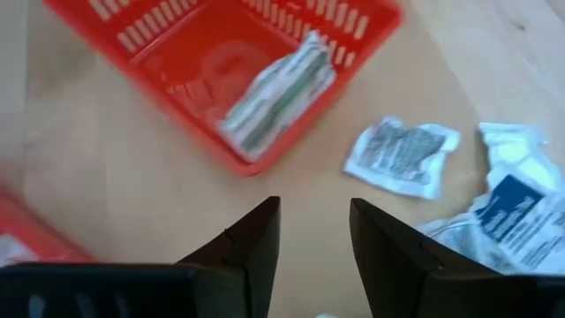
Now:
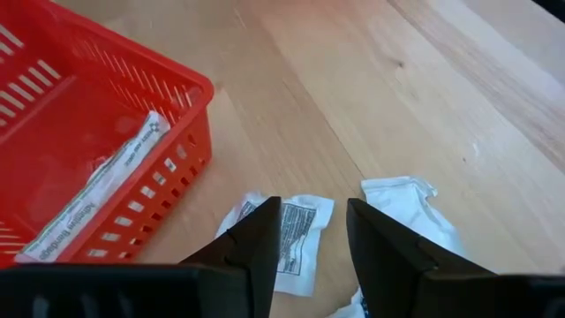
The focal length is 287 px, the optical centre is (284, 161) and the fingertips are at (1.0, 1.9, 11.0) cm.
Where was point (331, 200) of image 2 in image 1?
[456, 132]
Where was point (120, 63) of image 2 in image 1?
out of view
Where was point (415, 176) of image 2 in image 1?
[528, 126]
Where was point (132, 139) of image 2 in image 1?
[295, 53]
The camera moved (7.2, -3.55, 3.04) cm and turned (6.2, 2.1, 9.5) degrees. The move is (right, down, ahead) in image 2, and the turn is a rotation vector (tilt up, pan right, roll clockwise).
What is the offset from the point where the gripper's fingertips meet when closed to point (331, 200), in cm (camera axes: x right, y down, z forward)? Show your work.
In image 1: (456, 132)
Lens distortion: small
With the camera's turn undone = (456, 132) rotated by (-6.2, -2.1, -9.5) degrees = (436, 137)
Parallax in x = 436 − 331 = 105 px
Pixels from centre = 436 − 284 = 152 px
Depth = (focal length × move right − pixels from centre × move ahead) ÷ parallax = (287 × 7.2 − 152 × 3.04) ÷ 105 = (2066.4 − 462.08) ÷ 105 = 1604.32 ÷ 105 = 15.3 cm
Right of the camera = (x − centre x) × depth ÷ focal length = (331 − 284) × 15.3 ÷ 287 = 2.5 cm
Down from the camera = (y − centre y) × depth ÷ focal length = (200 − 161) × 15.3 ÷ 287 = 2.1 cm
Offset = (right, down, depth) − fingertips = (2.5, 2.1, 15.3) − (1.0, 1.9, 11.0) = (1.5, 0.2, 4.3) cm
Between the fingers? no
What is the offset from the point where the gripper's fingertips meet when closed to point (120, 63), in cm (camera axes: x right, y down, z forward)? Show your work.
In image 1: out of view, so can't triangulate
Depth ≈ 14.6 cm
Right of the camera ≈ -8.5 cm
Down from the camera ≈ -5.1 cm
Offset = (right, down, depth) − fingertips = (-8.5, -5.1, 14.6) − (1.0, 1.9, 11.0) = (-9.5, -7.0, 3.6) cm
Between the fingers? no
